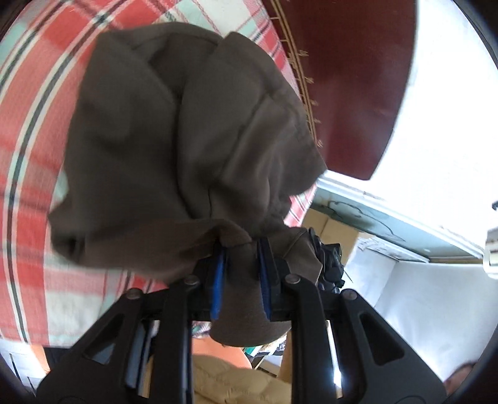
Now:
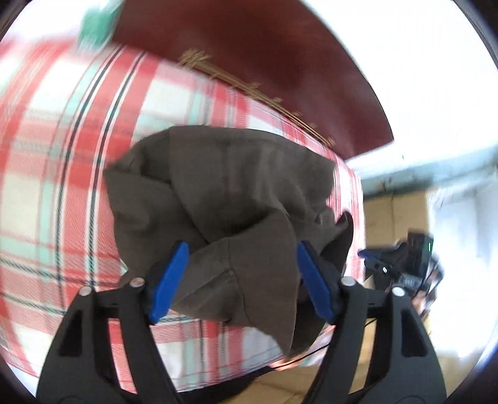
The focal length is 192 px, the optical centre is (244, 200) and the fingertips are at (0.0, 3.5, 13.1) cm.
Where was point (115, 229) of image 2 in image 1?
[71, 123]
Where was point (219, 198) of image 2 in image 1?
[226, 146]
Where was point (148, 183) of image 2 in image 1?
[152, 79]
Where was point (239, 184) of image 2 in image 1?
[250, 142]
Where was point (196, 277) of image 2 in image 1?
[171, 235]
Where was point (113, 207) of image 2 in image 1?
[85, 91]
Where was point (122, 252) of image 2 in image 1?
[70, 164]
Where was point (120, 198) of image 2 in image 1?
[104, 82]
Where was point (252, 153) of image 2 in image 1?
[280, 118]
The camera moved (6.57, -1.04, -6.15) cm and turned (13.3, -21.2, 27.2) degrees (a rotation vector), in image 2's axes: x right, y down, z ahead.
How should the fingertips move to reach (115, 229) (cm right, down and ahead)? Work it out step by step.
Same point in image 1: (71, 123)
Lens distortion: too large to triangulate
Estimated depth: about 19.7 cm
Right of the camera: about -16.1 cm
Down from the camera: about 3.5 cm
Offset = (right, down, depth) - fingertips = (-16.1, 3.5, 19.7) - (0.0, 3.5, 13.1) = (-16.1, 0.0, 6.6) cm
Would the fingertips close on that exact spot? no
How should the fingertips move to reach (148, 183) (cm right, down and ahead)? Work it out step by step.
Same point in image 1: (152, 79)
Lens distortion: too large to triangulate
Estimated depth: about 21.0 cm
Right of the camera: about -11.6 cm
Down from the camera: about -2.1 cm
Offset = (right, down, depth) - fingertips = (-11.6, -2.1, 21.0) - (0.0, 3.5, 13.1) = (-11.6, -5.6, 7.9) cm
Would the fingertips close on that exact spot? no
